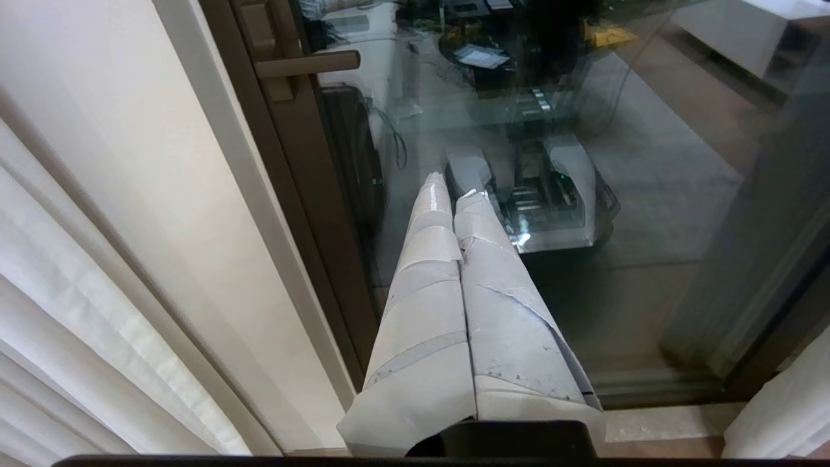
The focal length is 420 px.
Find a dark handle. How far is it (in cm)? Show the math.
Pixel: (304, 63)
Edge pixels: (256, 70), (361, 58)
Size in the image = sqrt((361 - 256)^2 + (70 - 58)^2) = 106 px
Real size ≈ 11.8 cm
Depth = focal length * real size / size in the image = 420 * 11.8 / 106 = 46.8 cm
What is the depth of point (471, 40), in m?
0.521
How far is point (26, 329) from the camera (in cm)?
46.1
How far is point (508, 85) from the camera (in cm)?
56.7
